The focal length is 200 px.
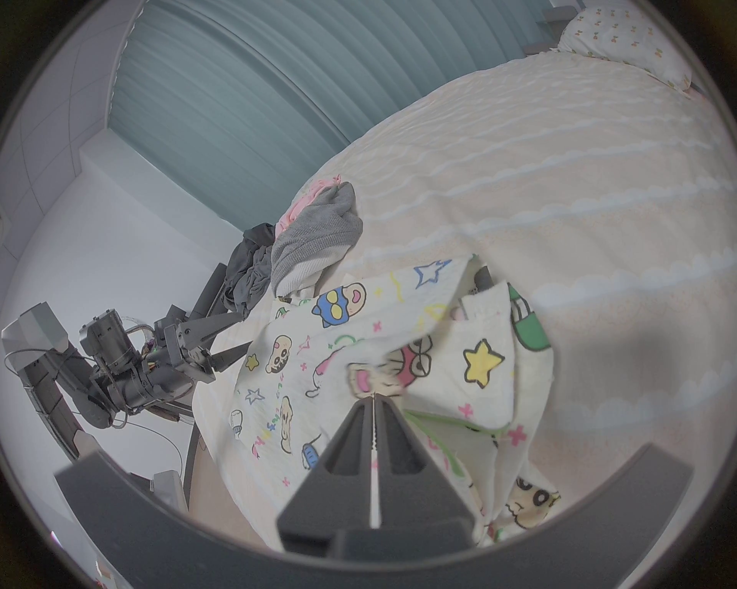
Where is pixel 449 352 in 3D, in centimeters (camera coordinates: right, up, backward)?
(4.6, -3.2, -10.6)

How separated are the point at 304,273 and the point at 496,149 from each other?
31.5 cm

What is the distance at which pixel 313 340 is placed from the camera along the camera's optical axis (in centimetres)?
16.8

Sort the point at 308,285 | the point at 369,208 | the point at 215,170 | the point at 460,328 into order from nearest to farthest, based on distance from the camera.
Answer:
the point at 460,328 < the point at 308,285 < the point at 369,208 < the point at 215,170

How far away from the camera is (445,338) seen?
10.7 cm

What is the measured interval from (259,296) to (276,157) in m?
1.487

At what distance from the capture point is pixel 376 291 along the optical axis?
0.150 metres

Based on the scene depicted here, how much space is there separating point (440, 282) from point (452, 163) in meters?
0.242

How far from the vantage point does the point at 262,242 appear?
0.550 metres

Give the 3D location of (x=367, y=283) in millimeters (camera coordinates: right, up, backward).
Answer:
(0, 10, -158)

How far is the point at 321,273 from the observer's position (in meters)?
0.316

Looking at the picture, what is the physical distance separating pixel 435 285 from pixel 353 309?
7.5 cm

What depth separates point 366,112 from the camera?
1000mm

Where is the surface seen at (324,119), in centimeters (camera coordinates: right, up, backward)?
(-29.2, 118.6, -105.0)

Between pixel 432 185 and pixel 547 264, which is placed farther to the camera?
pixel 432 185

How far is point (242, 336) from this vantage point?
437 millimetres

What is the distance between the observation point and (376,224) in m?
0.279

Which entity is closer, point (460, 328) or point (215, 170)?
point (460, 328)

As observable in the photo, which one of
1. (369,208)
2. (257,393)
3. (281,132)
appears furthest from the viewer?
(281,132)

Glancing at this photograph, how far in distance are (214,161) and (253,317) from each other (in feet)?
6.451

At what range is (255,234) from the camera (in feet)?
1.789

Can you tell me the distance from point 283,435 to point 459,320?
163 mm

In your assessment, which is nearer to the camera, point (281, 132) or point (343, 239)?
point (343, 239)
